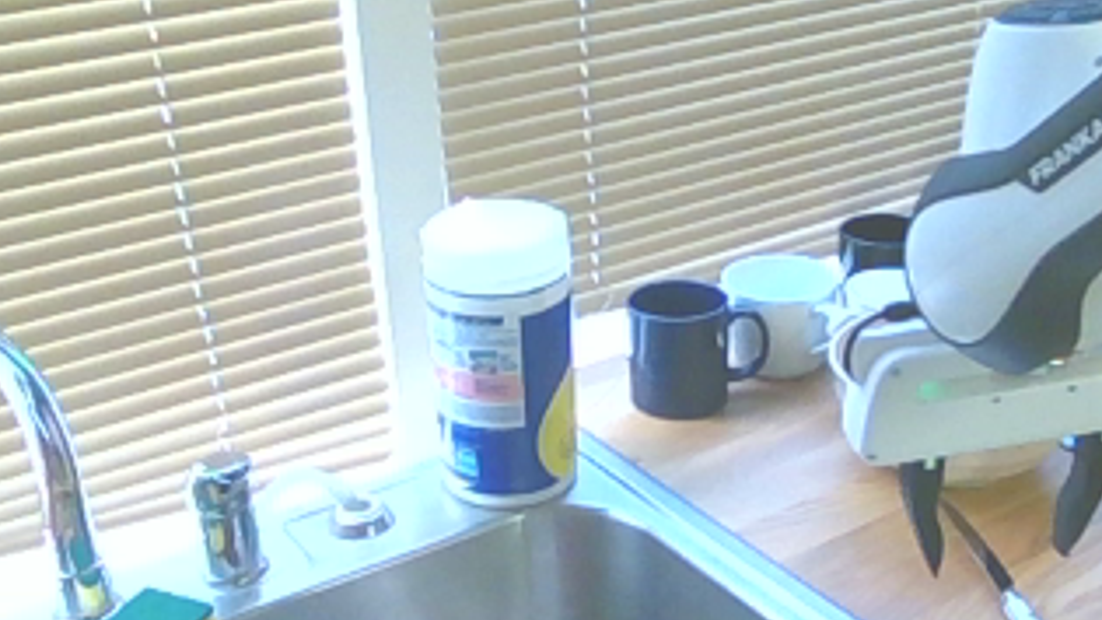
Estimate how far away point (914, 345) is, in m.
0.75
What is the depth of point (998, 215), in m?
0.57
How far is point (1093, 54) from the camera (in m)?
0.64
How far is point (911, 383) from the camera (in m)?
0.76
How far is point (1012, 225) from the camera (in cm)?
56.6
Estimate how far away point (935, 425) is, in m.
0.77
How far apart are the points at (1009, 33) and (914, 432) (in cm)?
22.8
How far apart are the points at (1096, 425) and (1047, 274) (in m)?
0.27
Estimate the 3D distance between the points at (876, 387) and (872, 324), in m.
0.04
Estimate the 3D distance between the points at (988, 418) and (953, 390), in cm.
2.9
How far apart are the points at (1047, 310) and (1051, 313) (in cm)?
0.2
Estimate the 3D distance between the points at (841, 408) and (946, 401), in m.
0.06
